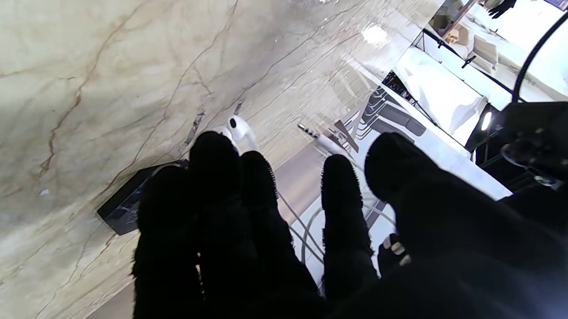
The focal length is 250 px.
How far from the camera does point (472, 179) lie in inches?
44.97

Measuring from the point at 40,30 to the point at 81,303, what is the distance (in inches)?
14.68

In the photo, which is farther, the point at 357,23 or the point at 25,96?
the point at 357,23

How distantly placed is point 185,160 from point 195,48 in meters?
0.129

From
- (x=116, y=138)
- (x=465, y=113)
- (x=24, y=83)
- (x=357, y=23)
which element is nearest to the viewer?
(x=24, y=83)

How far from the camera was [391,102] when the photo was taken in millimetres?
1184

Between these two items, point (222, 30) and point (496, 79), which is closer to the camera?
point (222, 30)

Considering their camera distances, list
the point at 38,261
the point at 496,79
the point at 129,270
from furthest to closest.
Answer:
1. the point at 496,79
2. the point at 129,270
3. the point at 38,261

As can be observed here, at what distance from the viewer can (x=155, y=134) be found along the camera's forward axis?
0.197 m

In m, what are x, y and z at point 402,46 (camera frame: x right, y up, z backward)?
(0.349, 0.335, -0.724)

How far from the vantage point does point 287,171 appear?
72.5 centimetres

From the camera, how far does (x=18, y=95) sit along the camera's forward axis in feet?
0.355

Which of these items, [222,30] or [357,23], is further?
[357,23]

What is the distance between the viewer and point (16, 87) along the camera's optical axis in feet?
0.345

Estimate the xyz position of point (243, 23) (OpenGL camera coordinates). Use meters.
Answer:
(-0.030, 0.100, -0.180)

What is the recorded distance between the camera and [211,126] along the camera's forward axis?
0.251 m

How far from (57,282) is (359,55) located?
1.734 ft

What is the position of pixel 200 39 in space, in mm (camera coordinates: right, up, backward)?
(-55, 79, -162)

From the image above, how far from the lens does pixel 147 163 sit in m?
0.216

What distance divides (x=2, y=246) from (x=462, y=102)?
4963 mm

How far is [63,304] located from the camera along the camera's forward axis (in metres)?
0.287

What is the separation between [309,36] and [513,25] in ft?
12.403

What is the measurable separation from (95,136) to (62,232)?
10.2 centimetres
